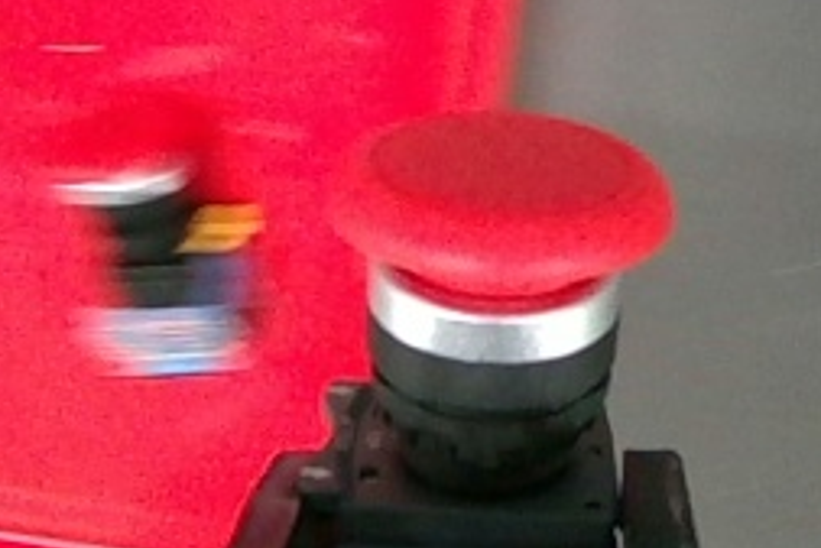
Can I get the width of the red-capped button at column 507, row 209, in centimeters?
3.8 centimeters.
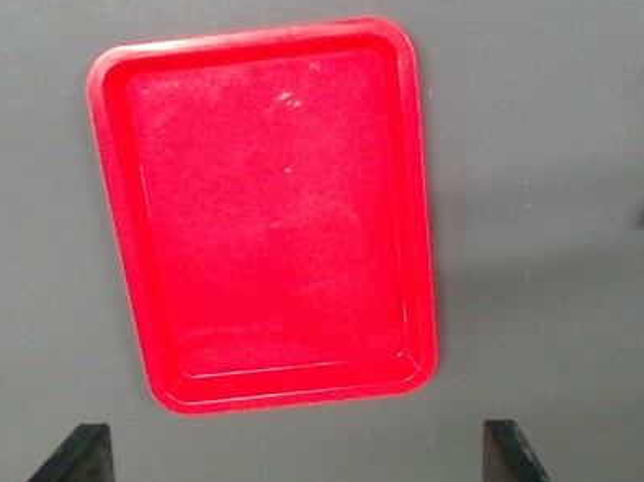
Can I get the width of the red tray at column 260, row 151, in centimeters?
26.6 centimeters.
